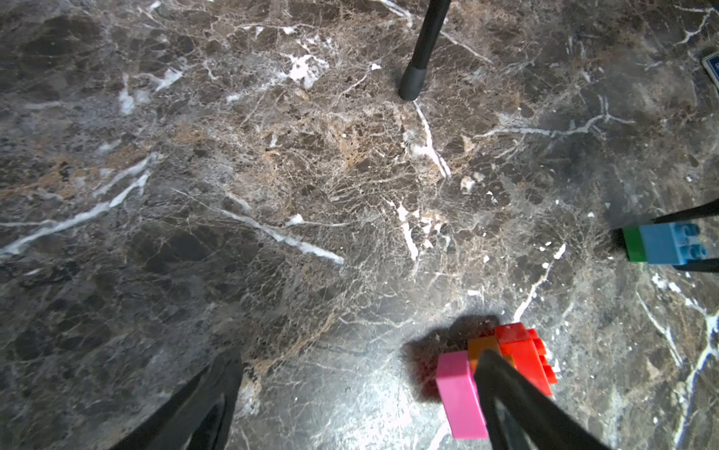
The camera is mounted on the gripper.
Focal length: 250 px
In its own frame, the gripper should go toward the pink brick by 0.06 m to the right and 0.05 m down.
